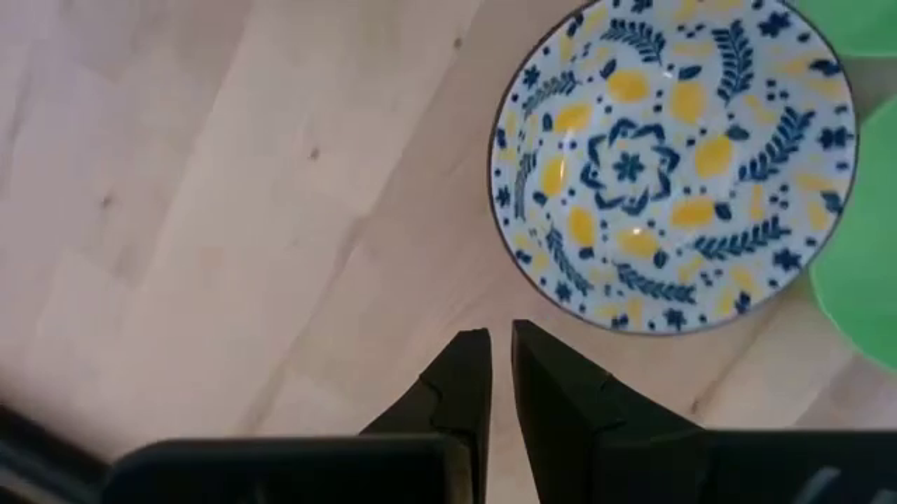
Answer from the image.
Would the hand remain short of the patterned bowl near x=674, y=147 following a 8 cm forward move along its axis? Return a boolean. true
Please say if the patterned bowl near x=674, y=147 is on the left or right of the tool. right
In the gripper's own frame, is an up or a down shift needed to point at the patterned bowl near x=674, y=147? up
